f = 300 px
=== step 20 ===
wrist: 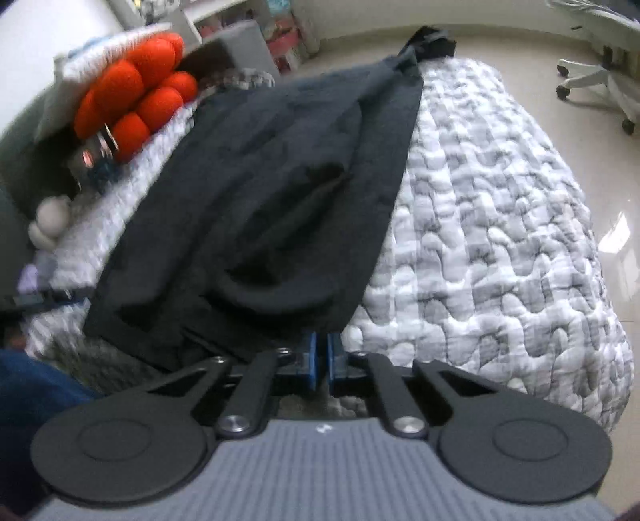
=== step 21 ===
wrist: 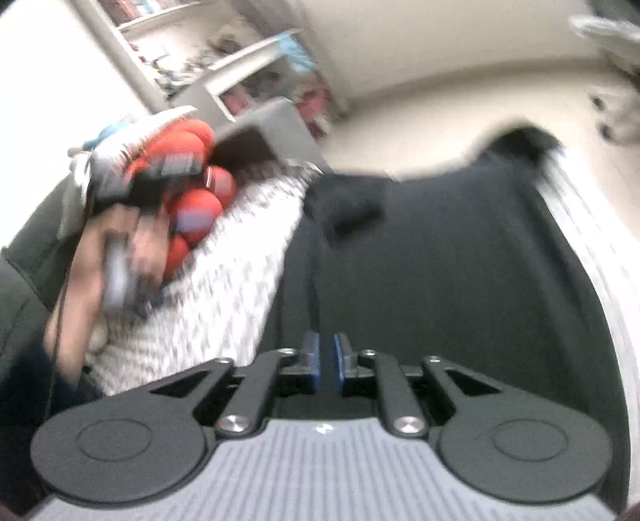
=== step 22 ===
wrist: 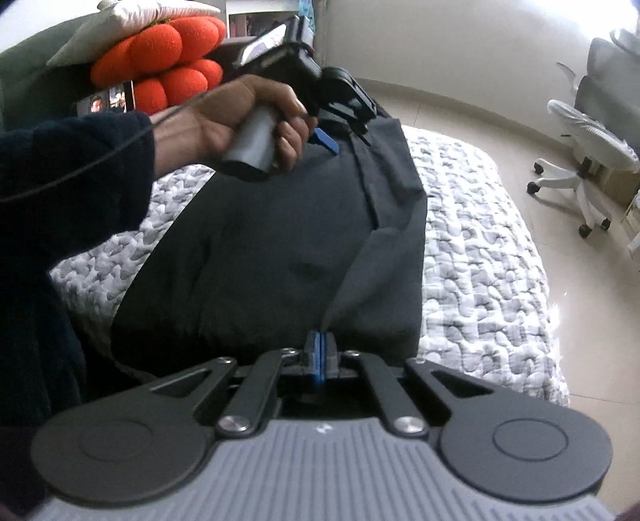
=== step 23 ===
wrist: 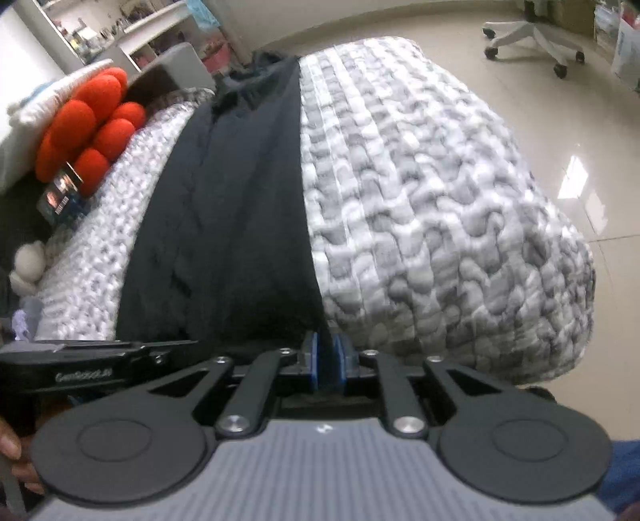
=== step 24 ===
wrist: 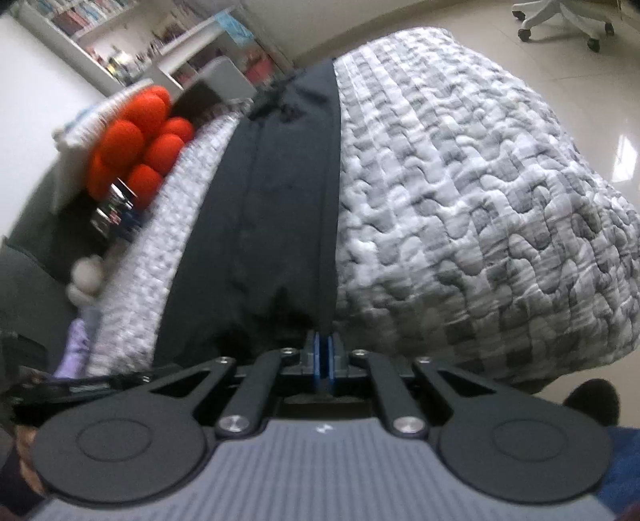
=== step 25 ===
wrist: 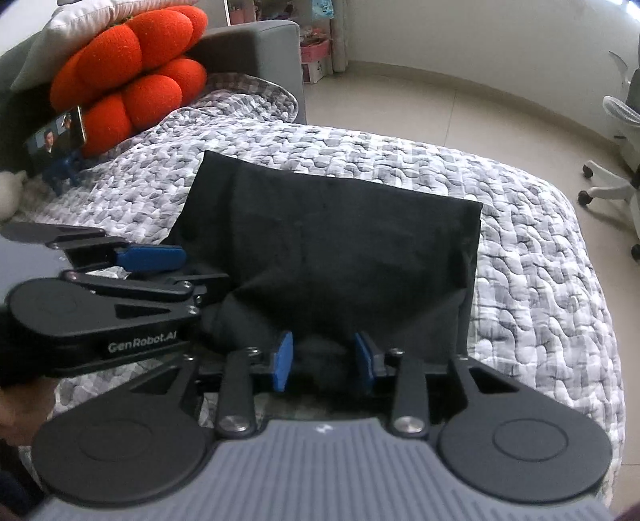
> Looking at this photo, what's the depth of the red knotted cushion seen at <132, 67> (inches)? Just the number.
14.3
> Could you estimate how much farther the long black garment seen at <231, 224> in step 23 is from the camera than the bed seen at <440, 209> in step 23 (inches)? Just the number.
2.8
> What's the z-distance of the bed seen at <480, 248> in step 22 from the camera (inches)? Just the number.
11.3
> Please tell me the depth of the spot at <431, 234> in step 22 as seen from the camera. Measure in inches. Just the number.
11.7
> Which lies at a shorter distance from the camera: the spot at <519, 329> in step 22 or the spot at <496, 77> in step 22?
spot at <519, 329> in step 22
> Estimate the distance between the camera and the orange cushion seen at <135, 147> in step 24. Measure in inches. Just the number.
24.1
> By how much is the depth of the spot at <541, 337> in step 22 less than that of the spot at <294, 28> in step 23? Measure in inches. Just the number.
55.8
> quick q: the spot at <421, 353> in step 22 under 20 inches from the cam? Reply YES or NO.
YES
